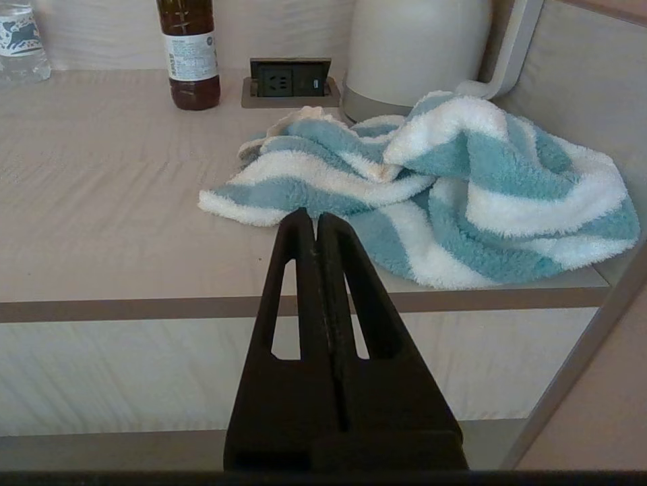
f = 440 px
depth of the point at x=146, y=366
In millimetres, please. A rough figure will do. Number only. 320
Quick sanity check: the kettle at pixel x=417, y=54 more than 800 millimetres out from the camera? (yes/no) No
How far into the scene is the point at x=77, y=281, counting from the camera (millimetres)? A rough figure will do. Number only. 291
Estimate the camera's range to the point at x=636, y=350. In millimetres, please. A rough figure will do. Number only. 335
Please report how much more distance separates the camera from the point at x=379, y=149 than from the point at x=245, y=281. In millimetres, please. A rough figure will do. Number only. 74
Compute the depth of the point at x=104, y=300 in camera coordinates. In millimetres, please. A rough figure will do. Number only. 279
